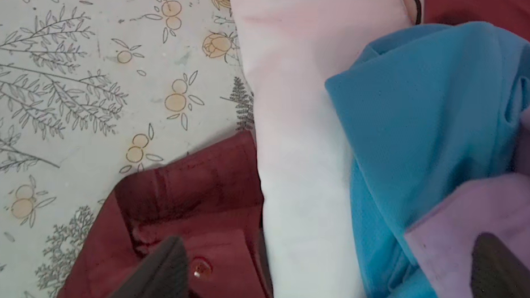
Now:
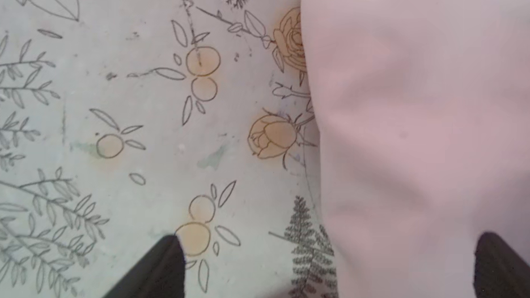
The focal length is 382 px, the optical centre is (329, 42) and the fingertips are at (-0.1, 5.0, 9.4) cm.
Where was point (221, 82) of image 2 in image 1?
[183, 18]
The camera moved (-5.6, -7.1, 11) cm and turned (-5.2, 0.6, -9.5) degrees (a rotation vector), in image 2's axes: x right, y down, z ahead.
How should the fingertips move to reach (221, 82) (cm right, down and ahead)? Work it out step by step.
In image 1: (183, 18)
Lens distortion: small
With the camera's turn undone = (183, 18) rotated by (5.2, -0.6, 9.5) degrees = (185, -42)
Shift in y = -42 - 82 = -124 px
Pixels from centre = -42 - 42 = -84 px
Depth = (focal length · move down - pixels from centre · move ahead) / shift = (382 · (-7.1) - (-84) · 11) / (-124) = (-2712.2 - (-924)) / (-124) = -1788.2 / (-124) = 14.4 cm
Right of the camera = (x - centre x) · depth / focal length = (221 - 329) · 14.4 / 382 = -4.1 cm
Down from the camera = (y - centre y) · depth / focal length = (82 - 42) · 14.4 / 382 = 1.5 cm
From the fingertips = (right, down, depth) - fingertips = (-4.1, 1.5, 14.4) - (-0.1, 5.0, 9.4) = (-4.0, -3.5, 5.0) cm
Would the fingertips close on that exact spot? no
